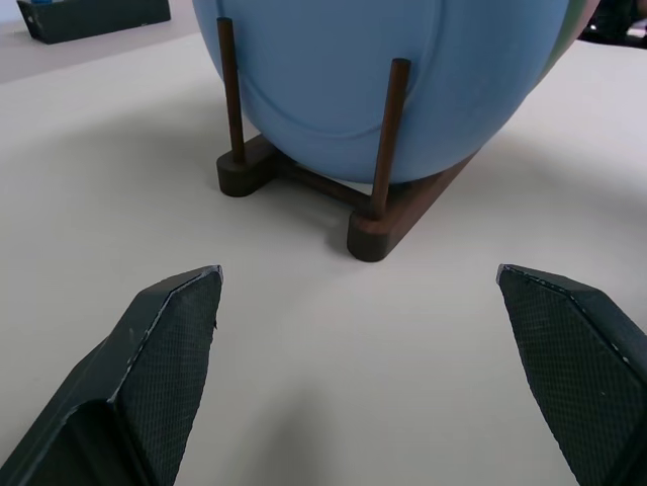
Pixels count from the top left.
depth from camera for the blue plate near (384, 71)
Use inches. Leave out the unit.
6.5

